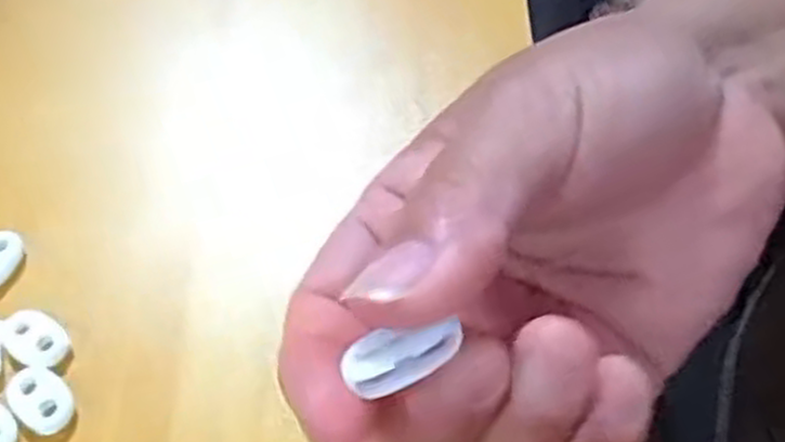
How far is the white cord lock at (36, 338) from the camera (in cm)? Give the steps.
Opposite edges: (1, 340), (71, 340)
Real size ≈ 2.2 cm
Size in the image = 71 - 1 = 70 px
Focal length ≈ 840 px
Distance = focal length × real size / size in the image = 840 × 2.2 / 70 = 26.4 cm
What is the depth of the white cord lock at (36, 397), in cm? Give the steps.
Opposite edges: (6, 401), (74, 401)
Real size ≈ 2.0 cm
Size in the image = 74 - 6 = 68 px
Distance = focal length × real size / size in the image = 840 × 2.0 / 68 = 24.7 cm
